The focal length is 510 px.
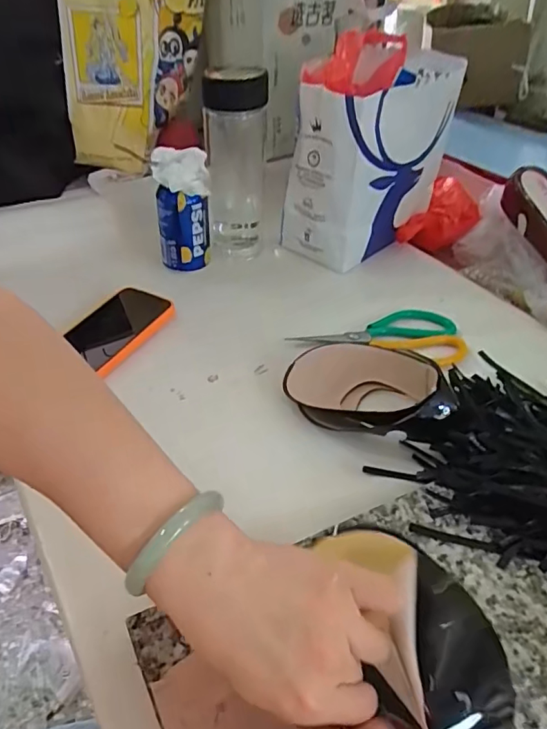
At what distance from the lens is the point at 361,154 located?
2.130 feet

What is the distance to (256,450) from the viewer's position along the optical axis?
1.586ft

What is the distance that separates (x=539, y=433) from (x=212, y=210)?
0.531 m

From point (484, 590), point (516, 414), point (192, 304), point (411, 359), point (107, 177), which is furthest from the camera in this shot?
point (107, 177)

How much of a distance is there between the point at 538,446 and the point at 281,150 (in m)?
0.672

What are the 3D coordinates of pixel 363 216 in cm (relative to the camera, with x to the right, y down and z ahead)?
(11.3, -18.7, 69.9)

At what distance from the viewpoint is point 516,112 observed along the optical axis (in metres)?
1.165

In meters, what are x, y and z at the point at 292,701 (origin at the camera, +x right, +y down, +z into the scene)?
(0.009, 0.153, 0.216)

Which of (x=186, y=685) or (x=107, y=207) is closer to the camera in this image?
(x=186, y=685)

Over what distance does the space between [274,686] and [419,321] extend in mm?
488

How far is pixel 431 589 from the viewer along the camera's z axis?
0.287 m

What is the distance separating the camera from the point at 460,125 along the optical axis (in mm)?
1212

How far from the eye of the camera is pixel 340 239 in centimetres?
71.0

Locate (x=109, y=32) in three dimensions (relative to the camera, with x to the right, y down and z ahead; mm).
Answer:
(-220, -433, 716)

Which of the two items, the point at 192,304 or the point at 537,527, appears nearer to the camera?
the point at 537,527

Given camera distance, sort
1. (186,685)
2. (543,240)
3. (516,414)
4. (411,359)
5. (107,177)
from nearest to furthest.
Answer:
1. (186,685)
2. (516,414)
3. (411,359)
4. (543,240)
5. (107,177)

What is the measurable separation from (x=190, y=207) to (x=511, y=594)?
541 mm

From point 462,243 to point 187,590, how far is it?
2.340 ft

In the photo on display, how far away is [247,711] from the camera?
0.282 meters

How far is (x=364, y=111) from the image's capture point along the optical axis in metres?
0.619

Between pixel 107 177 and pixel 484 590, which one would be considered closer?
pixel 484 590

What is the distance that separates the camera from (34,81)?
797 millimetres

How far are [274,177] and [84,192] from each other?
0.277 metres
